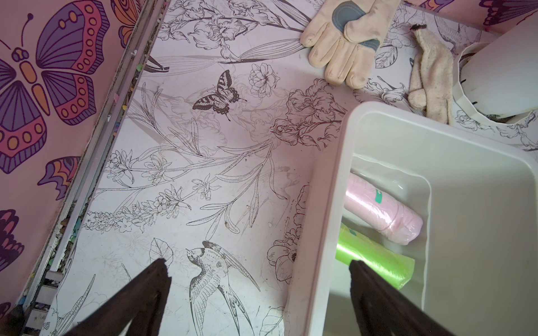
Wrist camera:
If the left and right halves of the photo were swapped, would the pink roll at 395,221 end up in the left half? yes
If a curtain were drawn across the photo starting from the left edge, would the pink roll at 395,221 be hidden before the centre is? no
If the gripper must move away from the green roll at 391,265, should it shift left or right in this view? left
